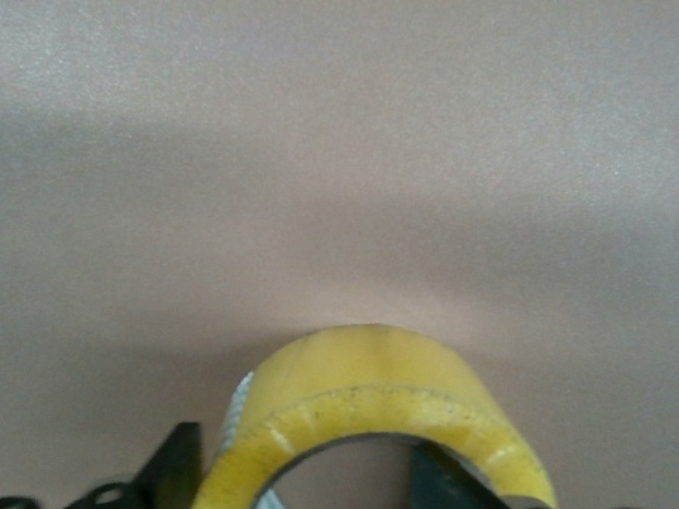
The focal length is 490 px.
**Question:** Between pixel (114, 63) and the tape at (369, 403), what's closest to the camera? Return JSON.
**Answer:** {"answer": "tape at (369, 403)"}

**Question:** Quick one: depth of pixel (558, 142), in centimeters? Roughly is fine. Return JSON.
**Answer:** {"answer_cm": 16}

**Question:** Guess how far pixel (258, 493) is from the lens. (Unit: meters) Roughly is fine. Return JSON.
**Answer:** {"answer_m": 0.13}

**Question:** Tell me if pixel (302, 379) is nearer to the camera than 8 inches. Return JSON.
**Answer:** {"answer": true}

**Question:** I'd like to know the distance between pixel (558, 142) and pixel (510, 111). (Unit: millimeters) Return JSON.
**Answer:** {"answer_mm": 19}

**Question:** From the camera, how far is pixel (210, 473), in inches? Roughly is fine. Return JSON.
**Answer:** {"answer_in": 5}

